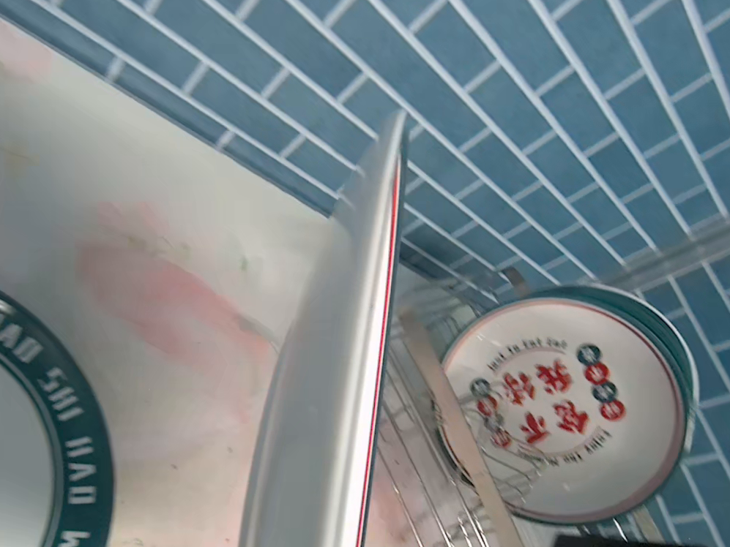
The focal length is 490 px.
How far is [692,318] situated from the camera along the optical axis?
32.88 inches

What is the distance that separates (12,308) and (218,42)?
30.4 centimetres

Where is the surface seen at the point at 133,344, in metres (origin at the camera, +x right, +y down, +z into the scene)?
(-0.153, 0.043, 0.297)

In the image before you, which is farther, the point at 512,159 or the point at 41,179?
the point at 512,159

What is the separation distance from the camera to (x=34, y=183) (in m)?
0.292

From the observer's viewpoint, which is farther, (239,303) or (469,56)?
(469,56)

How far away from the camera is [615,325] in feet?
1.600

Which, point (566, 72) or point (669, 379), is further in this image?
point (566, 72)

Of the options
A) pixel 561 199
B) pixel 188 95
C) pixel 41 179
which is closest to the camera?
pixel 41 179

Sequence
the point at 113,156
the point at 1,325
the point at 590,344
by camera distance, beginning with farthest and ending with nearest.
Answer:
the point at 590,344 → the point at 113,156 → the point at 1,325

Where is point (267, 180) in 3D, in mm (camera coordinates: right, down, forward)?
(-107, -89, 519)

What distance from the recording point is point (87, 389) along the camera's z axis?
22.0 cm

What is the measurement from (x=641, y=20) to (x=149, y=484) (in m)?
0.548

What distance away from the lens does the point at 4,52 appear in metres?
0.321

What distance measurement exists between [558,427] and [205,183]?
387 mm

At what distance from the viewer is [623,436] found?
48.4cm

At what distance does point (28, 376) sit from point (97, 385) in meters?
0.062

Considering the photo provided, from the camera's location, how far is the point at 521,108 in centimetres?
57.8

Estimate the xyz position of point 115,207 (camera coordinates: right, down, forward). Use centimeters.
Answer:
(-18.5, -4.6, 33.7)

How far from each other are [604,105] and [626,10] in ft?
0.329

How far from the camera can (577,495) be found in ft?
1.602

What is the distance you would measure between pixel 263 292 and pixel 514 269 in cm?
50.2

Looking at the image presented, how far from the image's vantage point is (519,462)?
51.0 centimetres
